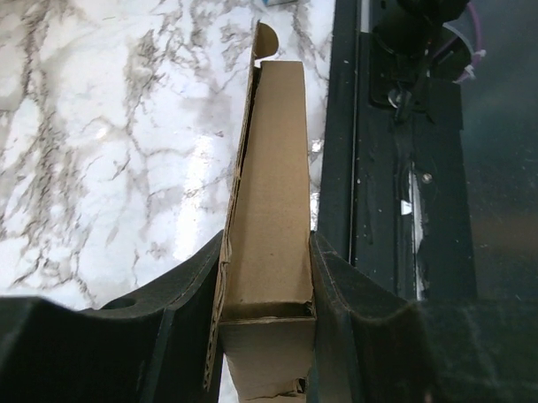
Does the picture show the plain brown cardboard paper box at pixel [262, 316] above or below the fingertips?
below
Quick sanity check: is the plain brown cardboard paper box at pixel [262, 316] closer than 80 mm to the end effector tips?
yes
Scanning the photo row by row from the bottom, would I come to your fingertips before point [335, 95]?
yes
